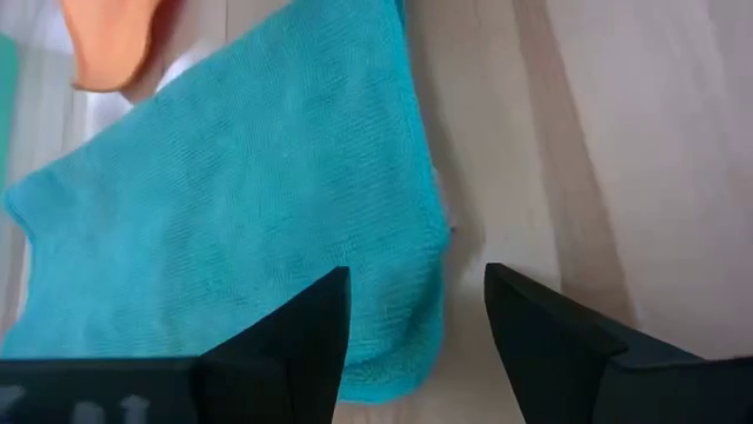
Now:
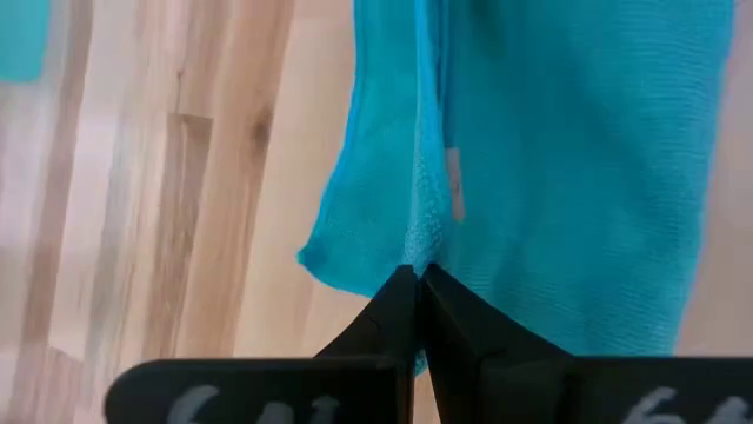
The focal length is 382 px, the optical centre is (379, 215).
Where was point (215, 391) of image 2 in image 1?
on the gripper
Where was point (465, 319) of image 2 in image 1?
on the gripper
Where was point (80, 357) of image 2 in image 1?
out of view
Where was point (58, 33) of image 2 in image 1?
[2, 262]
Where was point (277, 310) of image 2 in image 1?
out of view
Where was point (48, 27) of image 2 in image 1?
out of view
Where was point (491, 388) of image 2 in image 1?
on the gripper
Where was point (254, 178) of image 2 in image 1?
hidden
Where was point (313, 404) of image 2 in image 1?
on the gripper
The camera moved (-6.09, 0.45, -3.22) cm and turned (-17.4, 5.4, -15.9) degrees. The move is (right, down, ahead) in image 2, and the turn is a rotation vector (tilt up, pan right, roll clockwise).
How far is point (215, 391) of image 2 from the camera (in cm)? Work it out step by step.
In image 1: it moves with the camera, so can't triangulate
Estimated depth: about 3.5 cm
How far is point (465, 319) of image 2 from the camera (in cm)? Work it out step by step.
In image 1: it moves with the camera, so can't triangulate
Estimated depth: about 7.1 cm
